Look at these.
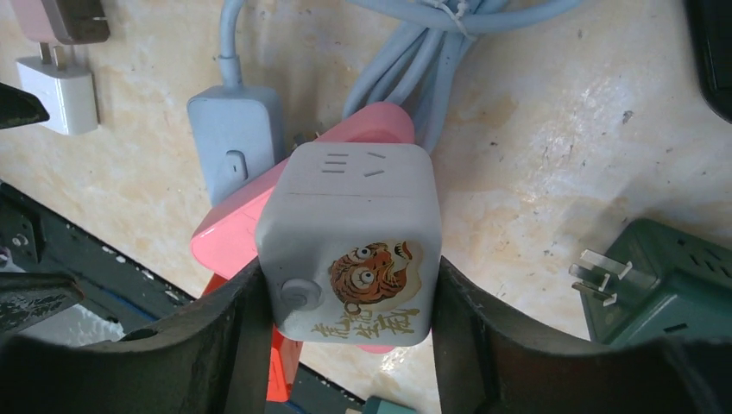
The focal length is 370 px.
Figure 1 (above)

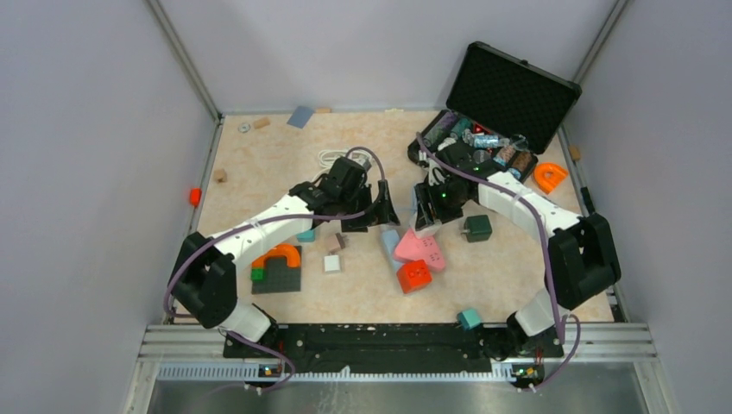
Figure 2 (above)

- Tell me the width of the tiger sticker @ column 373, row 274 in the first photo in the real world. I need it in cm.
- 2.6cm
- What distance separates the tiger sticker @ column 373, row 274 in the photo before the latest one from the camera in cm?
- That's 11.1cm.
